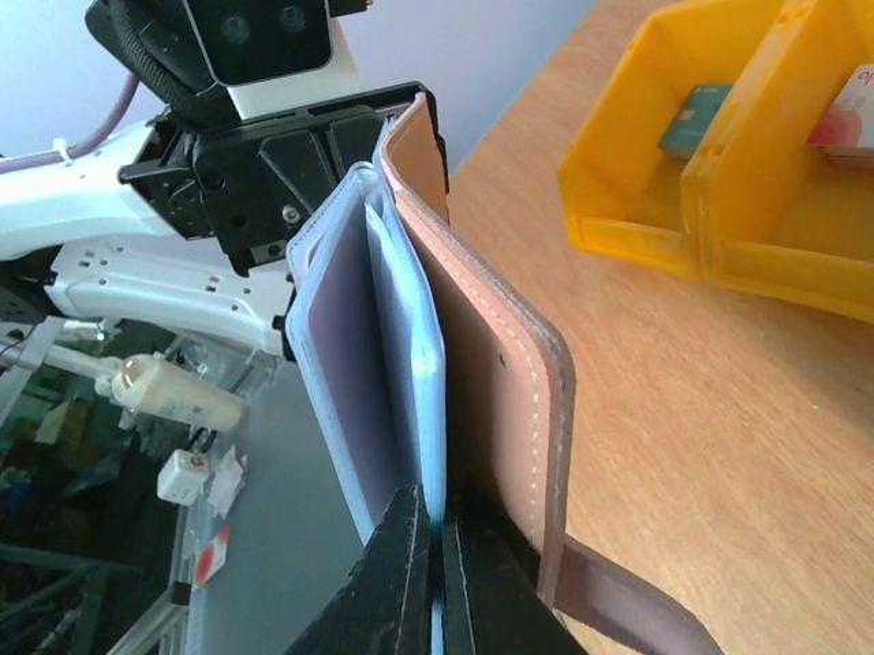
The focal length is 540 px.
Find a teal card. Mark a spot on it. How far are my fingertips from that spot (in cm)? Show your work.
Where the fingertips would meet: pixel (436, 513), depth ≈ 9.5 cm
Teal card: pixel (695, 119), depth ≈ 39.4 cm
Ahead = object depth - fingertip depth = 39.4 - 9.5 = 29.9 cm
Right of the fingertips ≈ 19.4 cm
Down from the fingertips ≈ -18.5 cm
Distance = sqrt(ahead^2 + right^2 + down^2) = sqrt(29.9^2 + 19.4^2 + (-18.5)^2) = 40.2 cm
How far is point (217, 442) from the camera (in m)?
0.876
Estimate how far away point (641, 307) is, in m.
0.384
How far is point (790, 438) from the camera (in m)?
0.278
